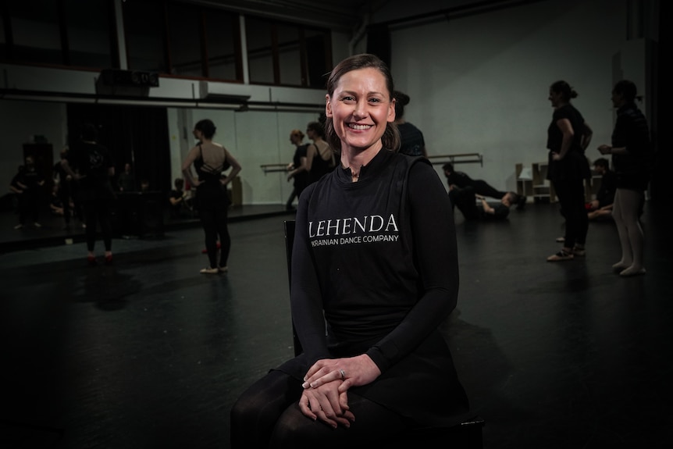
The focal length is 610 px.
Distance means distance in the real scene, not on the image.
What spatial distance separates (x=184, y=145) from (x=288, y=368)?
11.1 metres

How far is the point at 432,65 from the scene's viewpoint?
13.7m

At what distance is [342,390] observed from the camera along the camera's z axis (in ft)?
4.01

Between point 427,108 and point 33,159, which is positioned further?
point 427,108

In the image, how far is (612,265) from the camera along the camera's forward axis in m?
4.97

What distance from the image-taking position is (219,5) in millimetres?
11570

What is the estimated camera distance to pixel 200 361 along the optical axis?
3.11 m

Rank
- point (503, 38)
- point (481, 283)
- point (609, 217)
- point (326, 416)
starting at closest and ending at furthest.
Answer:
point (326, 416) < point (481, 283) < point (609, 217) < point (503, 38)

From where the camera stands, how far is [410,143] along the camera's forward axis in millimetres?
3496

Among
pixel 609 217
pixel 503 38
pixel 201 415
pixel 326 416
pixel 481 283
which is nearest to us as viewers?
pixel 326 416

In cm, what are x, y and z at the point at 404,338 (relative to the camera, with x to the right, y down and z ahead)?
(15, 25, 131)

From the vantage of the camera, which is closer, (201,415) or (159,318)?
(201,415)

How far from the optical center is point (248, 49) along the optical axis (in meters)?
12.6

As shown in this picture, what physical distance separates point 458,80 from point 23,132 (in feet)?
28.6

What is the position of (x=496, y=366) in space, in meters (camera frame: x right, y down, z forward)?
(0.74, 0.65, 2.79)

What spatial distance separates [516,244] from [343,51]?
29.6 feet

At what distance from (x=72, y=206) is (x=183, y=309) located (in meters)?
8.83

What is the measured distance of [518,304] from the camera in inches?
155

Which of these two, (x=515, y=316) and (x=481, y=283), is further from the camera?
(x=481, y=283)

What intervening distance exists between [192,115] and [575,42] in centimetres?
752

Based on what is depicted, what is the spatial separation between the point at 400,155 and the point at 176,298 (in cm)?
356

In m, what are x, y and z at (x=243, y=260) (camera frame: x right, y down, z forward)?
(-1.00, 0.38, 6.50)

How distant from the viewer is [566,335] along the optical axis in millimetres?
3195
